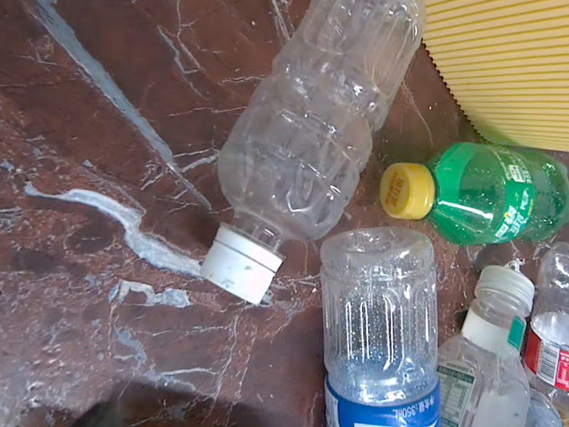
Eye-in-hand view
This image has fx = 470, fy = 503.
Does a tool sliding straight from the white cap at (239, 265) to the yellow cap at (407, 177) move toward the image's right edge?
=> yes
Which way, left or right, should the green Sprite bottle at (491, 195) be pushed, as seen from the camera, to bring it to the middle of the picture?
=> left
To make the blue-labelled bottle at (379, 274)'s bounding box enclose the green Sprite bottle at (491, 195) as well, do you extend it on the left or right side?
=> right
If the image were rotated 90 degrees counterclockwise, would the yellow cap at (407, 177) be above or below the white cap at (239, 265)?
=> above
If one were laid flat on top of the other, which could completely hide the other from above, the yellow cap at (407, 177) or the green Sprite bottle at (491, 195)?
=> the green Sprite bottle
